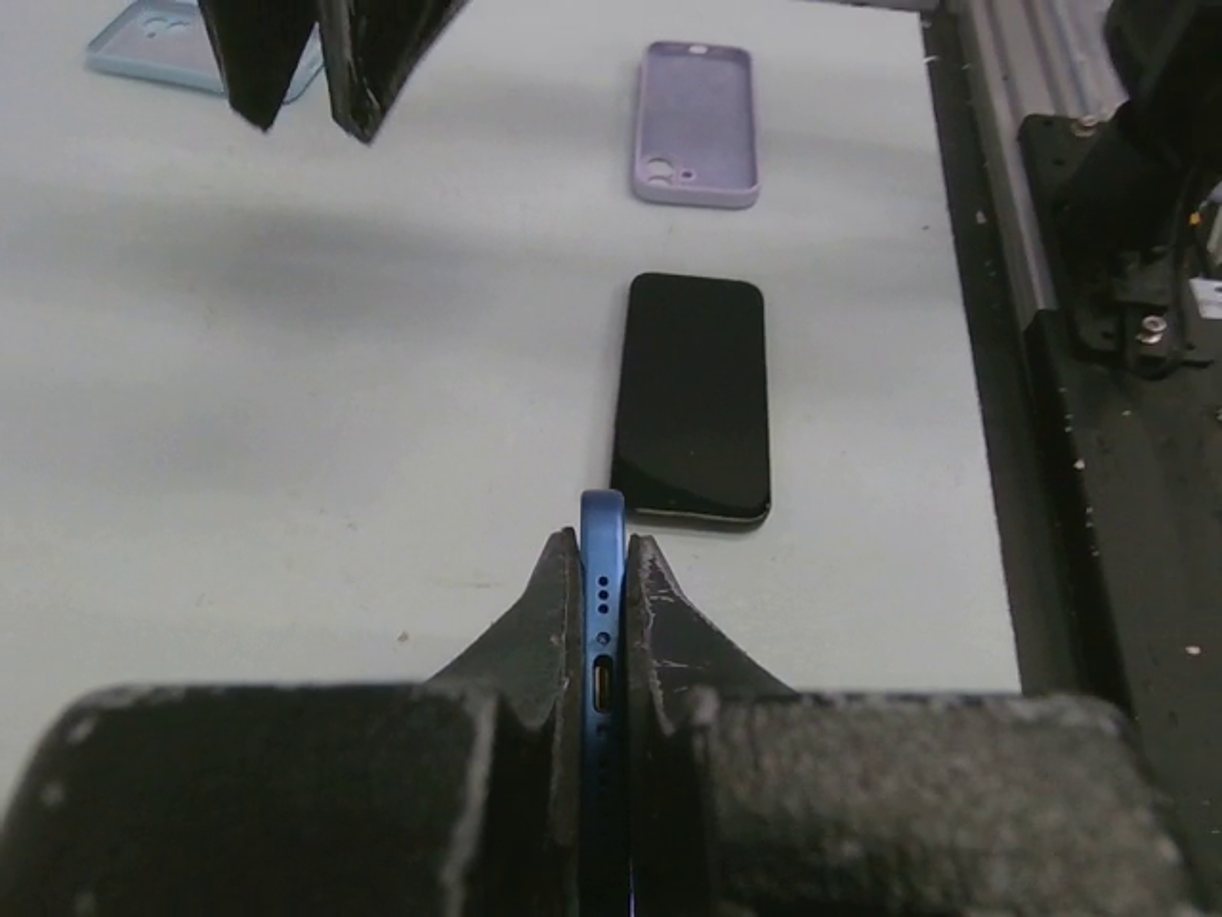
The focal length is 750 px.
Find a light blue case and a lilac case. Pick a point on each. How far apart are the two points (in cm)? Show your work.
Light blue case: at (163, 44), depth ~ 50.5 cm
Lilac case: at (697, 125), depth ~ 46.9 cm
Offset in the image plane ~ 36.9 cm
Depth offset = 50.5 - 46.9 = 3.6 cm
Straight-line distance = sqrt(offset in the image plane**2 + depth offset**2) = sqrt(36.9**2 + 3.6**2) = 37.1 cm
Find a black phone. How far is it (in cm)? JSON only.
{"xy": [692, 392], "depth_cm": 35.5}
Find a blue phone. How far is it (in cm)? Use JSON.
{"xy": [602, 650], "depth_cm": 11.5}
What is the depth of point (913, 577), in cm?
31.7
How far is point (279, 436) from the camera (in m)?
0.345
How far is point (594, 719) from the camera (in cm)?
10.9
